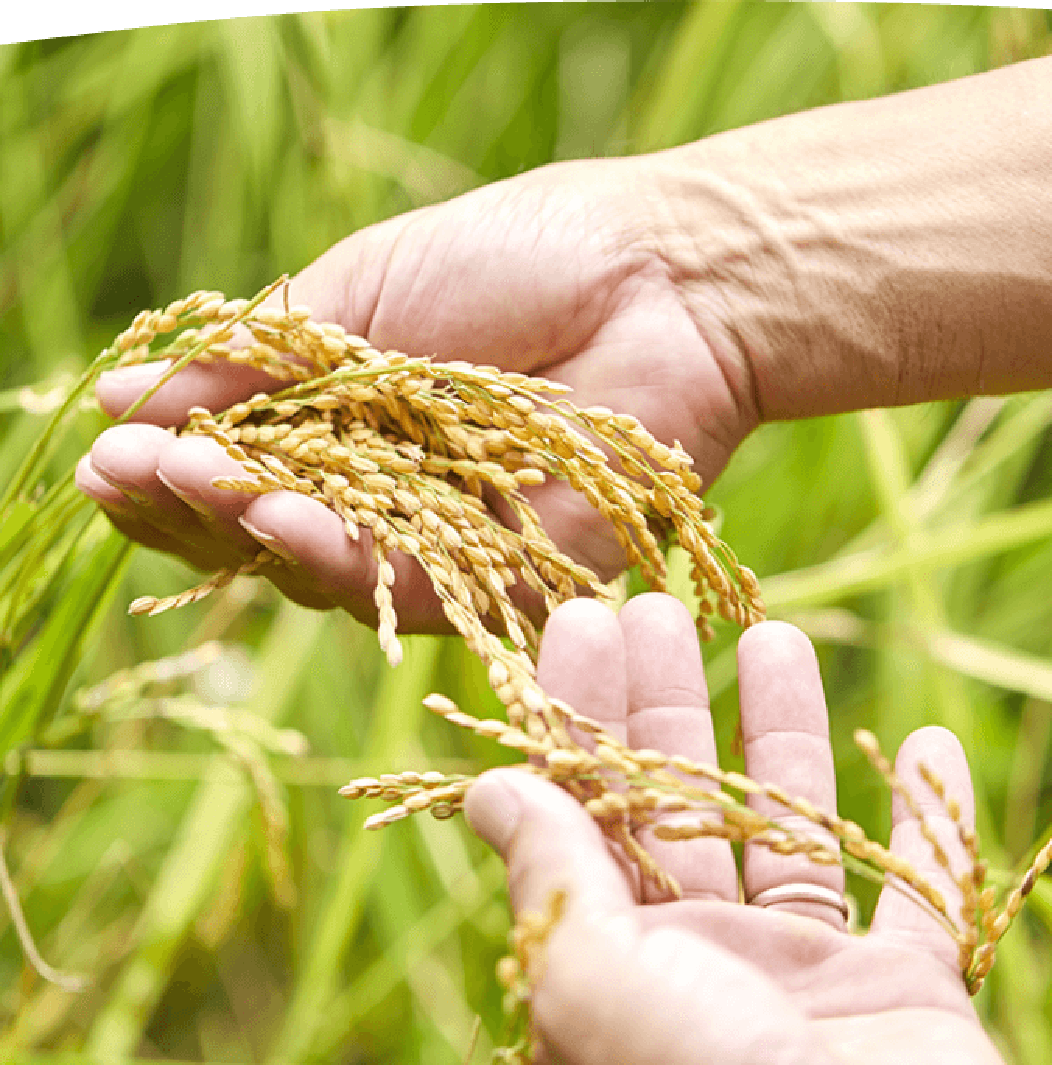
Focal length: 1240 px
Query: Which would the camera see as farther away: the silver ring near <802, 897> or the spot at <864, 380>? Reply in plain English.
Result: The spot at <864, 380>.
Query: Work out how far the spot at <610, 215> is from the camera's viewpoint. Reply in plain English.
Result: I'd estimate 0.377m.
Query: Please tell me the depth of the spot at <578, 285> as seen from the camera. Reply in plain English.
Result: Maybe 0.363m.
